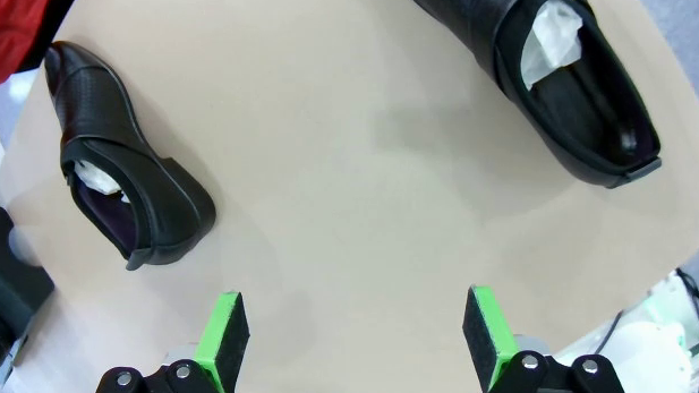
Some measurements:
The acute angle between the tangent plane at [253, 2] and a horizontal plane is 0°.
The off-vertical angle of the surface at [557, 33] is 48°.
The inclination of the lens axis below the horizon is 68°.
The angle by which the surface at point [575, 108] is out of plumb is 82°.
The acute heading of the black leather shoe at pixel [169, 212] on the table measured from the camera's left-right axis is 47°.
